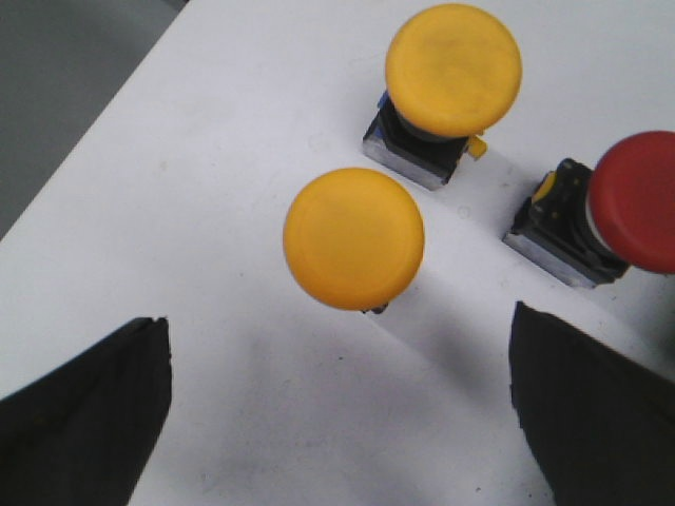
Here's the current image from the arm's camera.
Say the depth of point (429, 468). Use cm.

19.8 cm

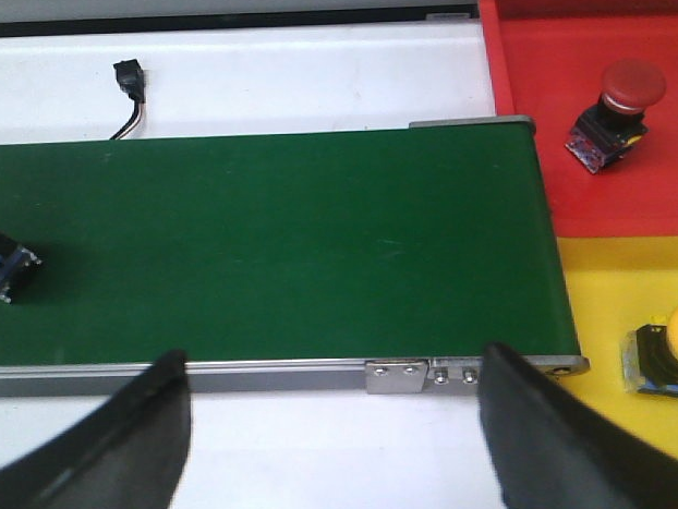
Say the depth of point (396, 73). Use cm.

45.5 cm

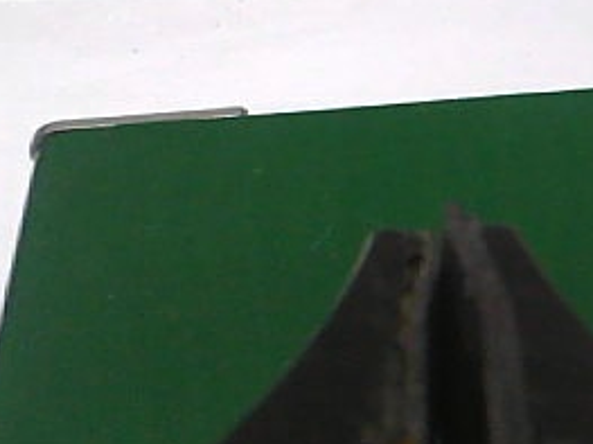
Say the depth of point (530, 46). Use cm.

54.6 cm

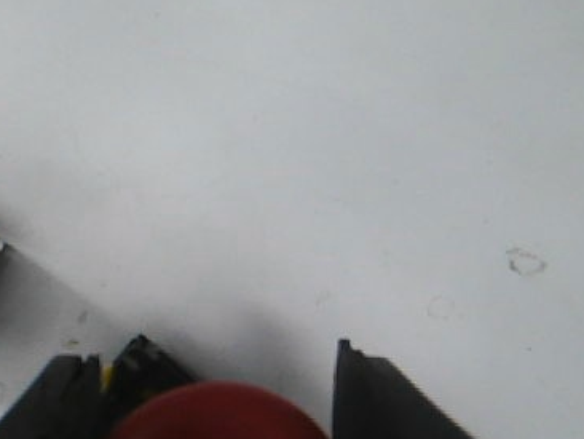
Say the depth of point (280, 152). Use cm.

19.0 cm

